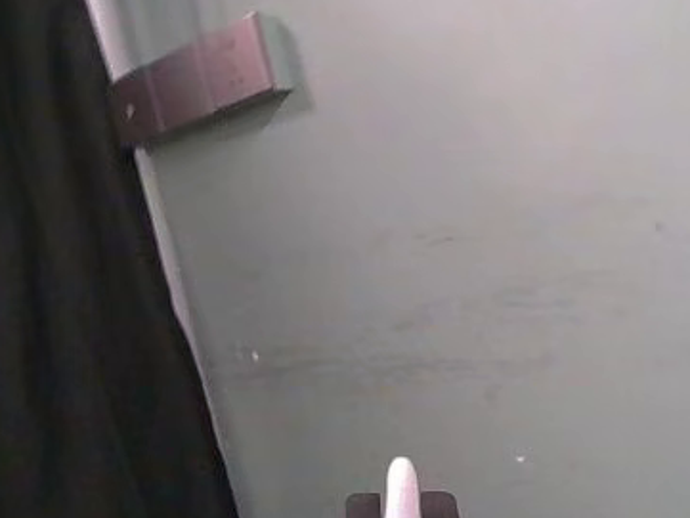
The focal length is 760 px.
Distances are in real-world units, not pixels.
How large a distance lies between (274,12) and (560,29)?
0.332 metres

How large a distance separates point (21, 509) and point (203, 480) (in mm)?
217

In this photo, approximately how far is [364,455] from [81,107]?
561mm

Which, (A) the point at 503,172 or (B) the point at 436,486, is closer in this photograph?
(A) the point at 503,172

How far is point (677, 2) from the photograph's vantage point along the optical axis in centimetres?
62.9

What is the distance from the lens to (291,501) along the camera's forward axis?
0.968 m

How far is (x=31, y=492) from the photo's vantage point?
36.29 inches

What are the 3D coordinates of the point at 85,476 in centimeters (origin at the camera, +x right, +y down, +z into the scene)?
(-32.6, 27.4, 95.2)

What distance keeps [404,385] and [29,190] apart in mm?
519

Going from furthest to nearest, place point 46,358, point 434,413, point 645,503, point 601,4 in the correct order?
1. point 46,358
2. point 434,413
3. point 645,503
4. point 601,4

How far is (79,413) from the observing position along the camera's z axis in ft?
3.131

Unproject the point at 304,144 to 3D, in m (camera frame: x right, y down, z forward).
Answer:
(-0.046, -0.131, 0.859)

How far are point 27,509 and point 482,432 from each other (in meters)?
0.555

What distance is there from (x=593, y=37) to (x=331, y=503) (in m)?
0.613

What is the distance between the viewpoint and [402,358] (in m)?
0.838

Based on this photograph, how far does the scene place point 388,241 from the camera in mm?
821

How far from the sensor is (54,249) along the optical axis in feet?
3.104

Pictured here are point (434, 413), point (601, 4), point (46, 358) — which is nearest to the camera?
point (601, 4)

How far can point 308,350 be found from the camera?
910 mm

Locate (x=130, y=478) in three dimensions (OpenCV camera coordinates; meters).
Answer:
(-0.275, 0.283, 0.977)

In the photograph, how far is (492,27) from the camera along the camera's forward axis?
28.31 inches

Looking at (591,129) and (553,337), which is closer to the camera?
(591,129)

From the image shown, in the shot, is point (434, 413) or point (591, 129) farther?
point (434, 413)
